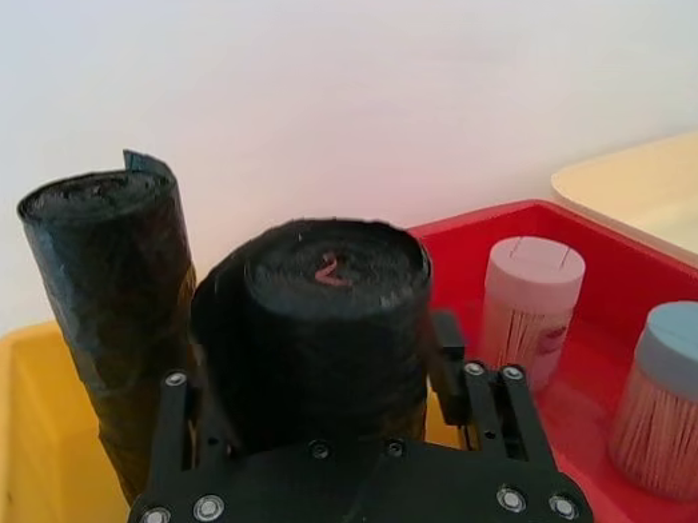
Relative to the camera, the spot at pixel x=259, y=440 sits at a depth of 0.136 m.
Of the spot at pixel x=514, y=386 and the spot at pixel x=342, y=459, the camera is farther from the spot at pixel x=514, y=386.
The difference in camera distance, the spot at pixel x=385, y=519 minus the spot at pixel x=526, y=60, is -0.347 m.
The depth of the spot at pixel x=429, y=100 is 0.416 m.
